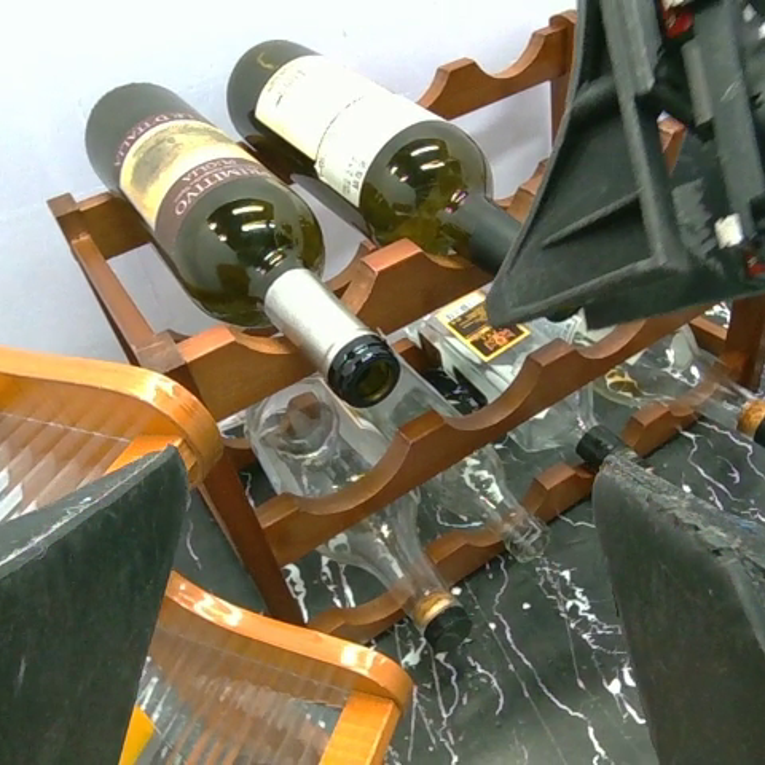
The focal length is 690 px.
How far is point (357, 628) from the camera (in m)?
0.440
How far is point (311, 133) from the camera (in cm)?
37.7
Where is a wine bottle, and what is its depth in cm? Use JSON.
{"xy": [231, 223], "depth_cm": 31.7}
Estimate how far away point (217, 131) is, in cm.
37.4
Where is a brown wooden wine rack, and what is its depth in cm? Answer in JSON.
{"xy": [236, 365], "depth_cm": 29.3}
